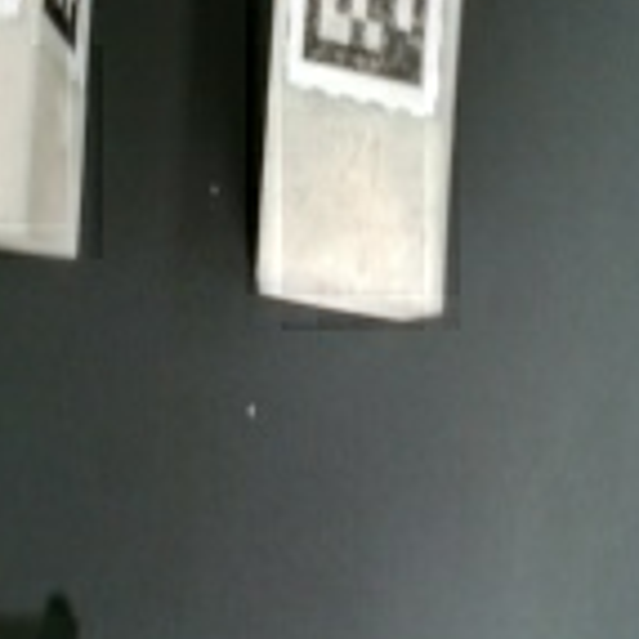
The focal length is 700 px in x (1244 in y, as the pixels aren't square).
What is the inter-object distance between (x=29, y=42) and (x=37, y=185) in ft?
0.042

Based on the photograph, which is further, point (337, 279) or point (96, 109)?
point (96, 109)

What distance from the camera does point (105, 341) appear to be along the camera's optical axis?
13.9cm

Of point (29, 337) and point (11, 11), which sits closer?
point (11, 11)

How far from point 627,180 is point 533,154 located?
0.067ft

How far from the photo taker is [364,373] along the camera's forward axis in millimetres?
143

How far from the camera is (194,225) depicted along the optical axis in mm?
140

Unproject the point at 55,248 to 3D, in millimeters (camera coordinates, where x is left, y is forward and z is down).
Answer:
(48, 129, -7)

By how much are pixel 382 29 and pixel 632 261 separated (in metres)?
0.069

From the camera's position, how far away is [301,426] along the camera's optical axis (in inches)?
5.60

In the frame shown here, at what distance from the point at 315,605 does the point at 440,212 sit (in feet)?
0.182

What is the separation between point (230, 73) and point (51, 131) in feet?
0.119

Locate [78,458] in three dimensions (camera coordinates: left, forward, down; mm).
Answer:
(47, 138, 15)

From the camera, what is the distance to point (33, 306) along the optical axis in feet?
0.451

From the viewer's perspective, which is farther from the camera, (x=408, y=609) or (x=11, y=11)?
(x=408, y=609)

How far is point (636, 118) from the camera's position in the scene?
0.148 meters

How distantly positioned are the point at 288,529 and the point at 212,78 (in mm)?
53

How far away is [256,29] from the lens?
14.1cm

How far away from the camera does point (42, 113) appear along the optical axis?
0.113 meters

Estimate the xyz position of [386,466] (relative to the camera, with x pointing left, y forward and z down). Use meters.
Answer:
(-0.014, 0.144, 0.017)

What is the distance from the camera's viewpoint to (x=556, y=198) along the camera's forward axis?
146 mm
